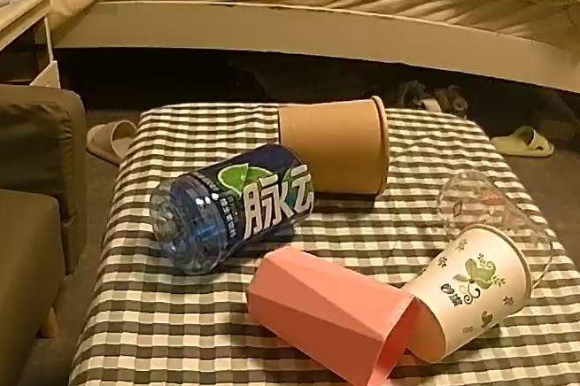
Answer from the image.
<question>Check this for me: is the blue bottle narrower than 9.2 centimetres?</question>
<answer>yes</answer>
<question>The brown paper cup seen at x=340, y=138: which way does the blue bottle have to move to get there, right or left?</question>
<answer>right</answer>
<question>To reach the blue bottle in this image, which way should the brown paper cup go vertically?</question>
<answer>down</answer>
